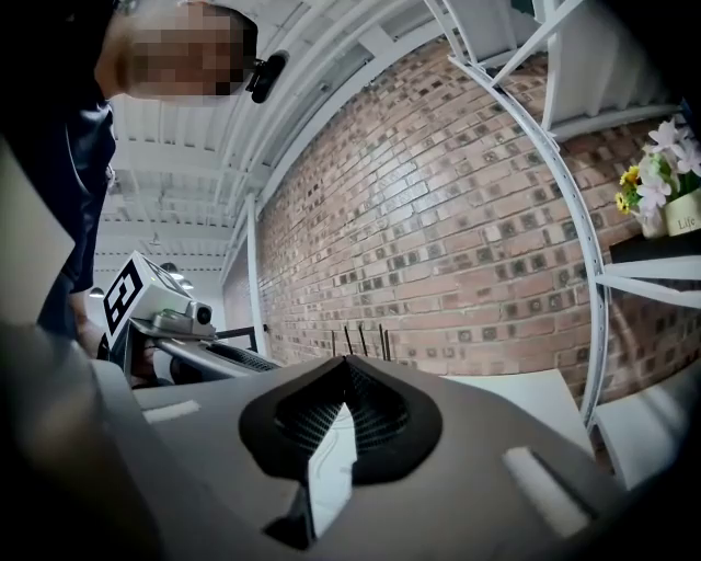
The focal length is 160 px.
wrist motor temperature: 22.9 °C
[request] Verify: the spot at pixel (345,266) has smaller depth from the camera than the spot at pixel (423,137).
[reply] Nope
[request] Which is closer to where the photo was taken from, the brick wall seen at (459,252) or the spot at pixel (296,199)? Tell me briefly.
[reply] The brick wall seen at (459,252) is closest.
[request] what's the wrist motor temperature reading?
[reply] the wrist motor is at 22.9 °c.
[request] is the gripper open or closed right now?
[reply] it looks closed
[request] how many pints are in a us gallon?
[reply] 8 pints
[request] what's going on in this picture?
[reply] a wide-angle view from a gripper in a room with a brick wall and a white ceiling, with a person on the left next to another device that has a black and white marker on it.
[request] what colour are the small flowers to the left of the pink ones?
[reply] yellow
